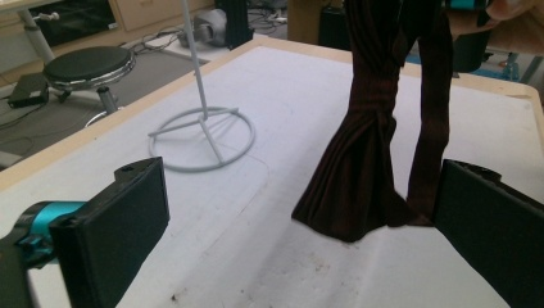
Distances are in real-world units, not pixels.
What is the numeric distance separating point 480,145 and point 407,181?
13.1 cm

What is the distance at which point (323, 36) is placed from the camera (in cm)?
206.9

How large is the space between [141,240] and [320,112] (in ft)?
1.184

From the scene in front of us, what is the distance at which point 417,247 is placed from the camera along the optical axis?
0.240 metres

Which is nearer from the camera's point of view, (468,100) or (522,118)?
(522,118)

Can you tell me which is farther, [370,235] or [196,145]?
[196,145]

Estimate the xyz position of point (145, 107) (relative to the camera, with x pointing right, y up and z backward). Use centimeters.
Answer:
(-21.1, 7.7, -46.7)

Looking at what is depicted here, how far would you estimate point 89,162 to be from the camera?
1.096 ft

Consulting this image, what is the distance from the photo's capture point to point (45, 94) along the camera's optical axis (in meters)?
1.778

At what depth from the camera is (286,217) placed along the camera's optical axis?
266 mm

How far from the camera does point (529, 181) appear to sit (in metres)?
0.298

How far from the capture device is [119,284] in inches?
2.46

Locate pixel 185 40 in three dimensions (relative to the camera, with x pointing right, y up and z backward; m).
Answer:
(-0.764, 1.008, -2.478)

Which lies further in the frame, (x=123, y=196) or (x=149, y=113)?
(x=149, y=113)

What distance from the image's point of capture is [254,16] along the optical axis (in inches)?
122.15

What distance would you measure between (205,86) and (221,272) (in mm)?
334

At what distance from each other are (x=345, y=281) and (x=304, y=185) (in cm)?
10.6

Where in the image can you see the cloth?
[366,161]
